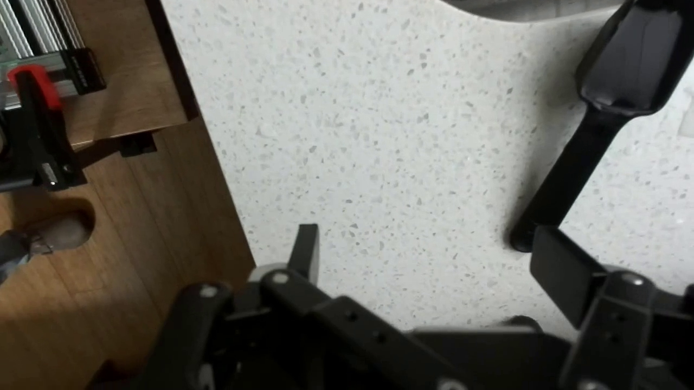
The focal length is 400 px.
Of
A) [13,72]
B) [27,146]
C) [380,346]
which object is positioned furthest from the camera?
[27,146]

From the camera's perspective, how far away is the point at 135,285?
4.736 ft

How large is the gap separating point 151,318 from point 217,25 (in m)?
1.57

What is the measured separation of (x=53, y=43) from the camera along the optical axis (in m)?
0.33

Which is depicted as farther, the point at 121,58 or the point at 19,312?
the point at 19,312

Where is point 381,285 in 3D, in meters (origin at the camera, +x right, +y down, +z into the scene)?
(0.021, 0.060, 0.265)

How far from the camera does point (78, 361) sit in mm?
1608

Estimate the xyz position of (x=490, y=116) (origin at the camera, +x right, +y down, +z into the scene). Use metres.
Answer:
(0.078, -0.044, 0.219)

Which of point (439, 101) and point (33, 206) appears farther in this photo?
point (33, 206)

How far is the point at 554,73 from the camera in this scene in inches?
8.24

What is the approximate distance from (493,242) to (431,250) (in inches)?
1.53

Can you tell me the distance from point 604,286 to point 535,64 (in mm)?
136

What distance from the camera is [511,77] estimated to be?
211 millimetres

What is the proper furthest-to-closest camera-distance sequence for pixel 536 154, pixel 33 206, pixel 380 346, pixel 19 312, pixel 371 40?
pixel 19 312, pixel 33 206, pixel 536 154, pixel 371 40, pixel 380 346

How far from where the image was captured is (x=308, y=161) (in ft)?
0.76

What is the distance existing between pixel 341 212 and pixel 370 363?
6.63 inches

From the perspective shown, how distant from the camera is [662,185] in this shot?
0.23m

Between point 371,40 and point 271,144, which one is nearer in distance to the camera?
point 371,40

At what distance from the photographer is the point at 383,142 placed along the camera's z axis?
226mm

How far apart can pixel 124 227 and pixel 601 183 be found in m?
1.45

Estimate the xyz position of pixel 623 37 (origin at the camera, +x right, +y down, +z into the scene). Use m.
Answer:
(0.124, -0.072, 0.180)

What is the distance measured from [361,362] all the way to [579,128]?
0.18m

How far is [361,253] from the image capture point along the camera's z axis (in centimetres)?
25.6
